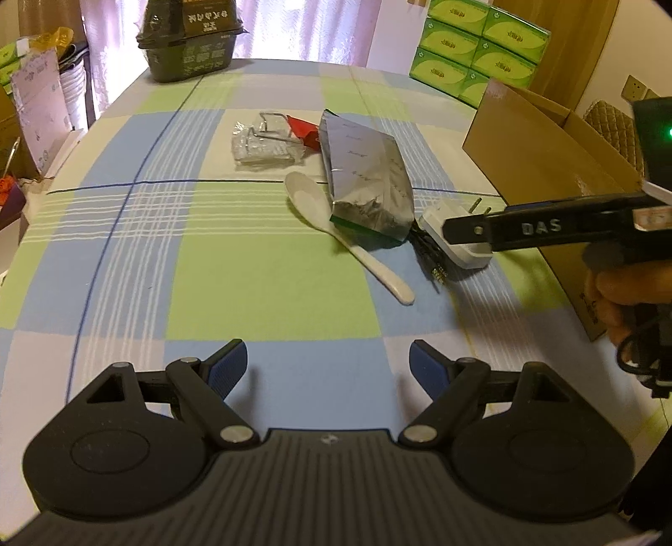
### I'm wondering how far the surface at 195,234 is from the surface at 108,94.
about 1.526 m

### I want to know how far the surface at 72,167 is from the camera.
about 0.270 m

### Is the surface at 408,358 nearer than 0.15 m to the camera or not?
no

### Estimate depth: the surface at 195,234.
about 0.241 m

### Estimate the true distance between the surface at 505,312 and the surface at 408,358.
about 0.111 m

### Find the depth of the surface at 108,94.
about 1.074 m

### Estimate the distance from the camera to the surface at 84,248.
about 0.210 m

